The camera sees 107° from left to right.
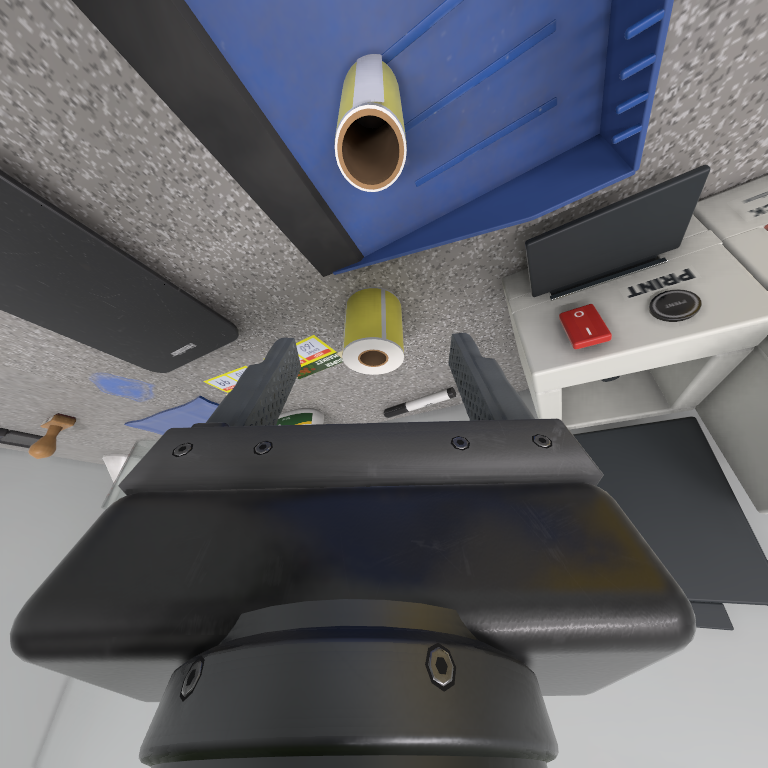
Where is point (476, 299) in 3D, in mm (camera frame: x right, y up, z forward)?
(95, 86, 288)

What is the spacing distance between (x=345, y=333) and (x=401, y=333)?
5.3 cm

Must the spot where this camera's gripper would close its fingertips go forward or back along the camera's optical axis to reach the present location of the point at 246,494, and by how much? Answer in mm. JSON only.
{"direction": "back", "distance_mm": 102}

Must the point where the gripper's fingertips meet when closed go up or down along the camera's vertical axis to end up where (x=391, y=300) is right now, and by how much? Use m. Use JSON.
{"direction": "up", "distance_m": 0.061}

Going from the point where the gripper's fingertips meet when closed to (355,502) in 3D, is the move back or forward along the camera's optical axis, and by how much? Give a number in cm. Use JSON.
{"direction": "back", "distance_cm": 10.5}

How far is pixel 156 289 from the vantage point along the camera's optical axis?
0.248 metres

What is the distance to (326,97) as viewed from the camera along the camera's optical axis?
15.3 cm

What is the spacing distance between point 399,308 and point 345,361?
0.248 ft

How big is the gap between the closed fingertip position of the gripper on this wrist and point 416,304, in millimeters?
150

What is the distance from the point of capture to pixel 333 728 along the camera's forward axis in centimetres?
2.9

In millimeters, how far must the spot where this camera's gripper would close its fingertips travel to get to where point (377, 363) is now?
114

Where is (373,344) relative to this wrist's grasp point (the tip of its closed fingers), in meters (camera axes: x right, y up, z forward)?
(-0.003, 0.015, 0.084)

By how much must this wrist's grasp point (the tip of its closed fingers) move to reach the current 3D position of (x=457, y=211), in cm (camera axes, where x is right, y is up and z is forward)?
(5.9, 10.6, 4.1)

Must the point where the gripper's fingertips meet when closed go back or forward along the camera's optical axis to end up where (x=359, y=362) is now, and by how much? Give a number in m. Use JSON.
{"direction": "forward", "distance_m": 0.108}

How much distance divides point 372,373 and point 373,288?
8.3cm

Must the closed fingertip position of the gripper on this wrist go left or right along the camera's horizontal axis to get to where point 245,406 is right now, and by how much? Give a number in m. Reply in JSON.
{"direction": "left", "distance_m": 0.047}

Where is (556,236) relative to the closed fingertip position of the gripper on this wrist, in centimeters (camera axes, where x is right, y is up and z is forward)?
(12.0, 7.9, 2.4)

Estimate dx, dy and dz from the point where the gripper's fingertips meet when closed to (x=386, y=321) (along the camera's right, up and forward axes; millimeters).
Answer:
(8, 37, 91)

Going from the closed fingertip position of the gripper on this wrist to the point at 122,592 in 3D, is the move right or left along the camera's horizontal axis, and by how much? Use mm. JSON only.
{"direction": "left", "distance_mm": 37}

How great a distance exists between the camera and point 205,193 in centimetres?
19.8
